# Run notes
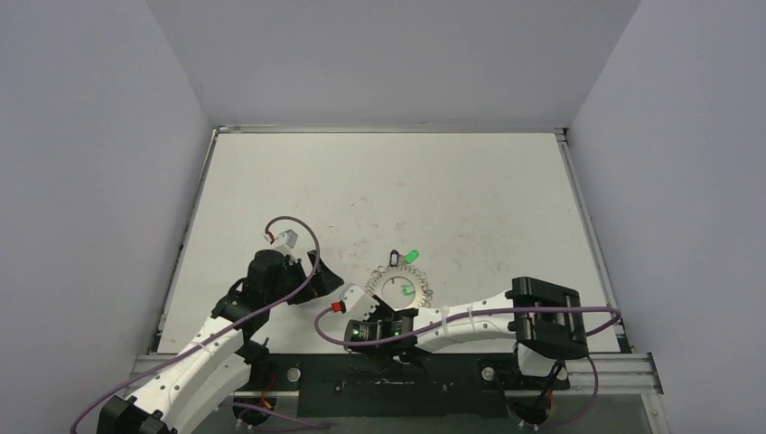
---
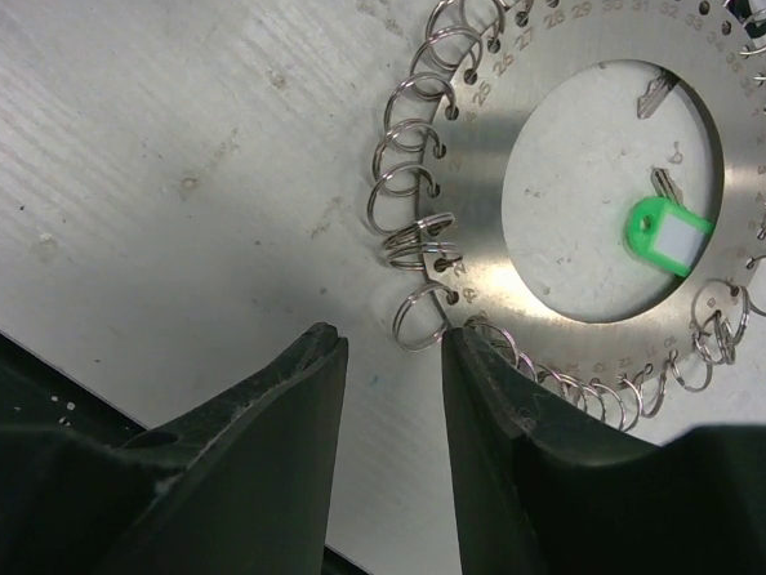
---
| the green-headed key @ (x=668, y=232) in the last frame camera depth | 7.6 inches |
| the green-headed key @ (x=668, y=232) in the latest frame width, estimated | 0.9 inches |
